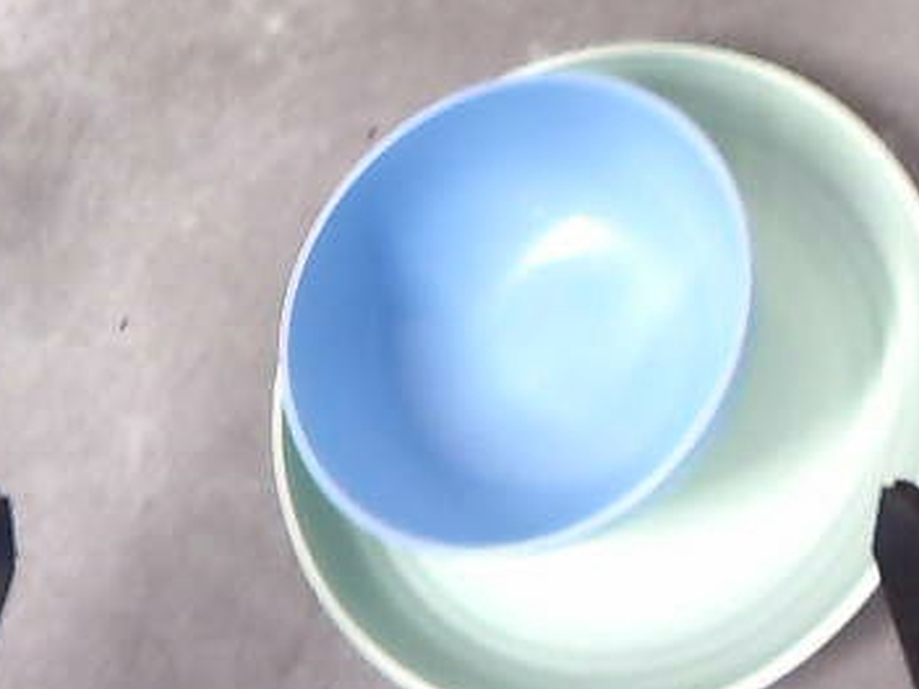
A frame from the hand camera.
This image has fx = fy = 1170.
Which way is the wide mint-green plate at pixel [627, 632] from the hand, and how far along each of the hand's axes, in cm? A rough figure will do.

5 cm to the right; 14 cm down; 15 cm forward.

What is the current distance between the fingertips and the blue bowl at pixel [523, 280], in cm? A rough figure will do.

25 cm.

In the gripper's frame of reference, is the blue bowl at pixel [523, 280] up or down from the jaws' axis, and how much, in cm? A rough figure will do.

7 cm down.

